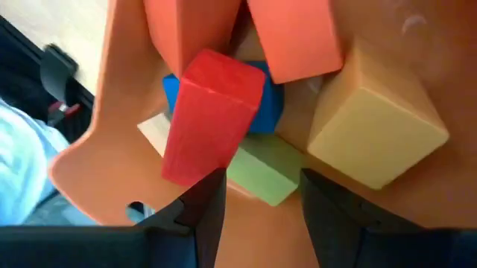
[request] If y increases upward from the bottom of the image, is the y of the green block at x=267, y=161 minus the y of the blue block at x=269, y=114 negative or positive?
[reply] Negative.
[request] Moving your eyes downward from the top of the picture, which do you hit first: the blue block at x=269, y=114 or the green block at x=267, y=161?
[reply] The blue block.
